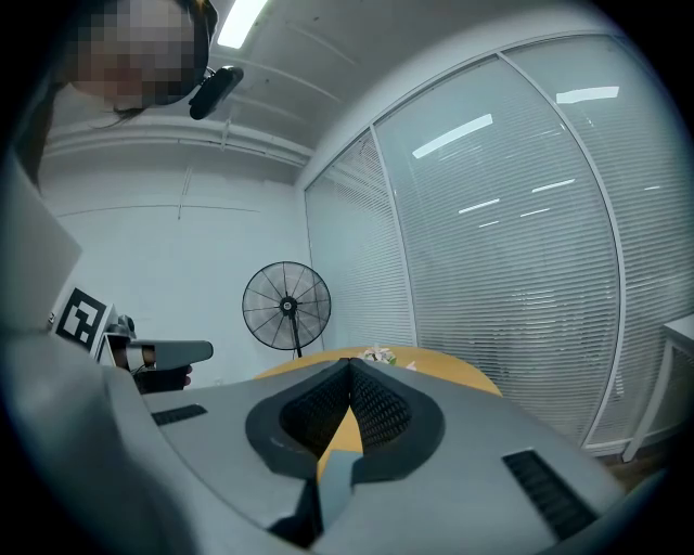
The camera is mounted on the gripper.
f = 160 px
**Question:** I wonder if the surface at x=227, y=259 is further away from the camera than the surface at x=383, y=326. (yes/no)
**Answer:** Yes.

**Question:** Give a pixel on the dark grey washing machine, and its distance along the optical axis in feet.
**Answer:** I can't see the dark grey washing machine here.

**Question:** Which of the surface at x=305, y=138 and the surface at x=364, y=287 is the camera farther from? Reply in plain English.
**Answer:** When the surface at x=305, y=138 and the surface at x=364, y=287 are compared by camera distance, the farther is the surface at x=305, y=138.

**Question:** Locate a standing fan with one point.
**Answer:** x=285, y=306

